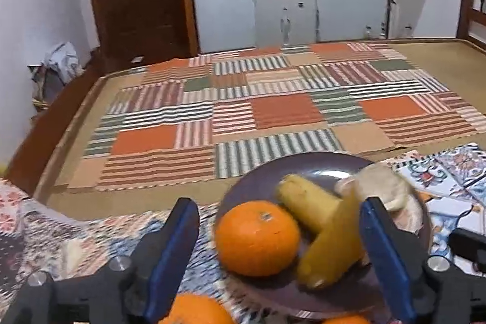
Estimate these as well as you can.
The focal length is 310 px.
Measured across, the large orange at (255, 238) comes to 2.5 inches.
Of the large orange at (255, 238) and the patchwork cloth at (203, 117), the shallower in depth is the large orange.
